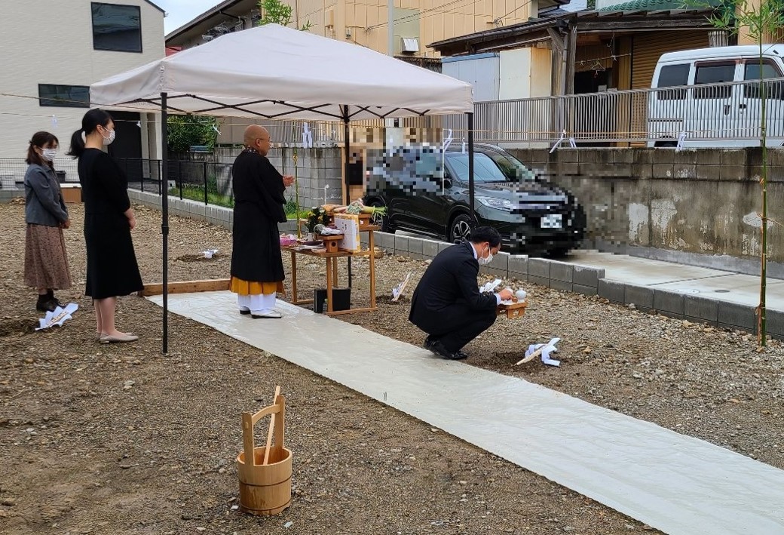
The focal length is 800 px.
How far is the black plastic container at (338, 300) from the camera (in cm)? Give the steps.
Opposite edges: (313, 300), (350, 300)
Real span ≈ 37.5 cm
Apparent span = 350 - 313 = 37 px
Depth = focal length × real span / apparent span = 800 × 37.5 / 37 = 810.8 cm
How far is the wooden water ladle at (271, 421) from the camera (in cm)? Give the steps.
Opposite edges: (278, 385), (265, 465)
Real span ≈ 37.5 cm
Apparent span = √((278 - 265)² + (465 - 385)²) = 81 px
Depth = focal length × real span / apparent span = 800 × 37.5 / 81 = 370.4 cm
